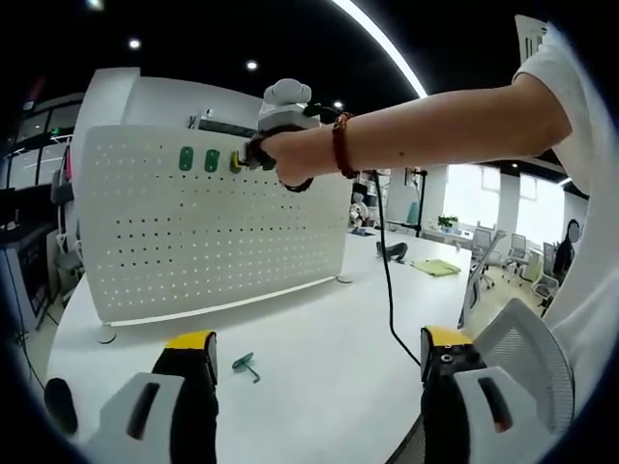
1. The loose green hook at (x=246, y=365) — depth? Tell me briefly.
It's roughly 25.7 cm from the lens.
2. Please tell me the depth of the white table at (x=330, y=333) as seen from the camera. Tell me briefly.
Somewhere near 37.8 cm.
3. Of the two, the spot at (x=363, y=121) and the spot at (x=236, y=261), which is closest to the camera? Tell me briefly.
Pretty sure it's the spot at (x=363, y=121).
